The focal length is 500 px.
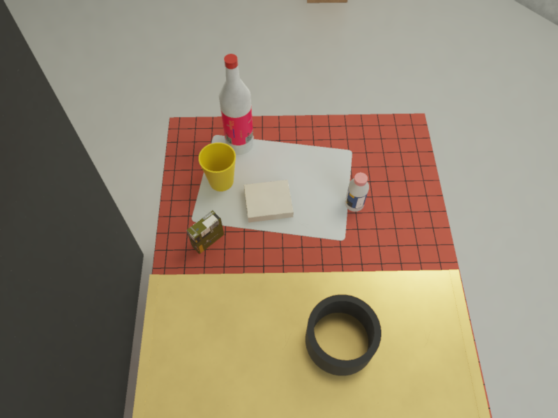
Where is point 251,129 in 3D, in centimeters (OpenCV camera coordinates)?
(-7.1, -20.4, 127.2)

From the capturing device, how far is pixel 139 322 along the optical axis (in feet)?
6.692

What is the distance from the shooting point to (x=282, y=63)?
2785mm

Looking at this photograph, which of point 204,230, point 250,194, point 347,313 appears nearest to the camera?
point 347,313

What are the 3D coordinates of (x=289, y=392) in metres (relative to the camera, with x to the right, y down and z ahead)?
(0.014, 0.235, 0.635)

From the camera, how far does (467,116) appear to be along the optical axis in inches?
102.18

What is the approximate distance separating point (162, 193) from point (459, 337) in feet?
2.732

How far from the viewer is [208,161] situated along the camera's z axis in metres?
1.244

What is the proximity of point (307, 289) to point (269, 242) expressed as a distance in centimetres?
49.9

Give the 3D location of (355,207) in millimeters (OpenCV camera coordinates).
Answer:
(188, -3, 1224)

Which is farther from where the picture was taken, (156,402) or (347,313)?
(347,313)

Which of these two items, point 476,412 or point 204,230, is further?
point 204,230

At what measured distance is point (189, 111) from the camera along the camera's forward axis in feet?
8.561

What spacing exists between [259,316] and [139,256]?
155.1cm

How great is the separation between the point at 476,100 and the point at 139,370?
248.3 centimetres

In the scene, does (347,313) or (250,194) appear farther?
(250,194)

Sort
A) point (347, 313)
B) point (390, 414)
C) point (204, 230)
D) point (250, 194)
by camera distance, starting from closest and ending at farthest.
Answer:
point (390, 414)
point (347, 313)
point (204, 230)
point (250, 194)

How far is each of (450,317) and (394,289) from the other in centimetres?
8.3

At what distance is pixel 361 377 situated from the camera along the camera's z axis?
0.645 m

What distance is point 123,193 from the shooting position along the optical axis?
235.3 centimetres

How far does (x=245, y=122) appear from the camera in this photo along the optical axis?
122.5cm

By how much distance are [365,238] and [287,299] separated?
54.7 centimetres

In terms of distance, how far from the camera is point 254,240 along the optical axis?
1.201 metres
